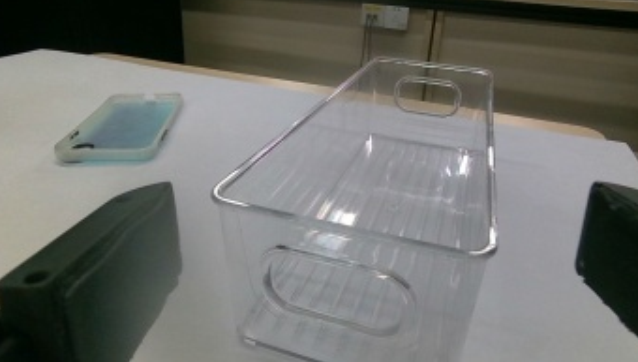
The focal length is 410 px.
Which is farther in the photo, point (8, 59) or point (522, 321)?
point (8, 59)

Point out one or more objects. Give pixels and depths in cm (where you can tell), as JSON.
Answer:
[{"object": "phone", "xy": [121, 128], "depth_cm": 38.3}, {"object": "bin", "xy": [357, 226]}]

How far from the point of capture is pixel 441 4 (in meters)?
1.035

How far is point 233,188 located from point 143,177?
17.4 centimetres

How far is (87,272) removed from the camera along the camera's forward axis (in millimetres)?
61

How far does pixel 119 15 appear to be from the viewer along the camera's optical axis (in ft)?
4.492

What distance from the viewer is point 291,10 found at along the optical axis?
154.5 centimetres

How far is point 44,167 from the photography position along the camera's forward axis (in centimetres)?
31.6

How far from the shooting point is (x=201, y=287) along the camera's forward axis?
0.692 ft

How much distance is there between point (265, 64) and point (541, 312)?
162.3 cm

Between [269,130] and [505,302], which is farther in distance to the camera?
[269,130]

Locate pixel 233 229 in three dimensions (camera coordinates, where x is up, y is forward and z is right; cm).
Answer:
(-1.8, 15.5, -3.2)

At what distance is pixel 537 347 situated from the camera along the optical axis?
18.0 cm

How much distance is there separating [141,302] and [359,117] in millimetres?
264

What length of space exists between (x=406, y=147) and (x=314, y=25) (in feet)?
4.325

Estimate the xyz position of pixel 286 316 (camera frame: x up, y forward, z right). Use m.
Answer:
(-0.055, 0.169, -0.013)

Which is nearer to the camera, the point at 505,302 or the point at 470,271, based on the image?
the point at 470,271

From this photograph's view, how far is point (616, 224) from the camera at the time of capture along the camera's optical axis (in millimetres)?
74
